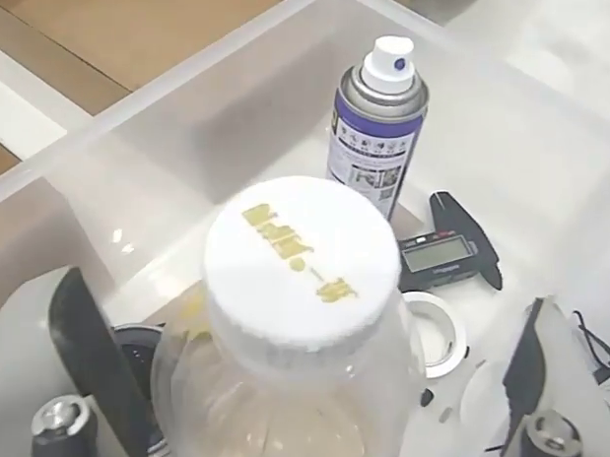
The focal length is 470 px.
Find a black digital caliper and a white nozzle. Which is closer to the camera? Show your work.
Black digital caliper: pixel (448, 250), depth ≈ 27.6 cm
White nozzle: pixel (386, 70), depth ≈ 20.3 cm
Depths: 20.3 < 27.6
Closer: white nozzle
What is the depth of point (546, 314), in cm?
11.5
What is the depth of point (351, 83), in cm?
21.6
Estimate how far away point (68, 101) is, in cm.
33.6
